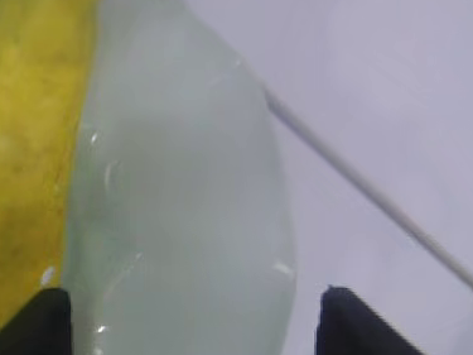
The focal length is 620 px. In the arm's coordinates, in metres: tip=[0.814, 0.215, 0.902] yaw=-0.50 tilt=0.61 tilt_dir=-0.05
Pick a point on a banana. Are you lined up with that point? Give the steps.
Banana: pixel (11, 145)
Where the gripper would land, going straight down: (41, 241)
Gap right in the image ≈ -0.010 m
Gap up in the image ≈ 0.030 m
Image right, in the arm's axes = (cos(yaw), sin(yaw)) = (cos(-0.50), sin(-0.50)) = (0.878, -0.479)
Image up, in the arm's axes = (-sin(yaw), cos(yaw)) = (0.479, 0.878)
Move = gap right × image right + gap up × image up = -0.010 × (0.878, -0.479) + 0.030 × (0.479, 0.878) = (0.006, 0.031) m
Target = tip + move = (0.814, 0.215) + (0.006, 0.031) = (0.820, 0.246) m
Distance to move = √(0.006² + 0.031²) = 0.032 m
Lined up (within 0.02 m)? 0.032 ≥ 0.02, so no
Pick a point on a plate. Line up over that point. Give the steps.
Plate: pixel (179, 278)
Where the gripper would land, going straight down: (41, 241)
Gap right in the image ≈ 0.056 m
Gap up in the image ≈ -0.023 m
Image right, in the arm's axes = (cos(yaw), sin(yaw)) = (cos(-0.50), sin(-0.50)) = (0.878, -0.479)
Image up, in the arm's axes = (-sin(yaw), cos(yaw)) = (0.479, 0.878)
Move = gap right × image right + gap up × image up = 0.056 × (0.878, -0.479) + (-0.023) × (0.479, 0.878) = (0.038, -0.047) m
Target = tip + move = (0.814, 0.215) + (0.038, -0.047) = (0.852, 0.168) m
Distance to move = √(0.038² + (-0.047)²) = 0.060 m
Lined up before moving (within 0.02 m)? 0.060 ≥ 0.02, so no
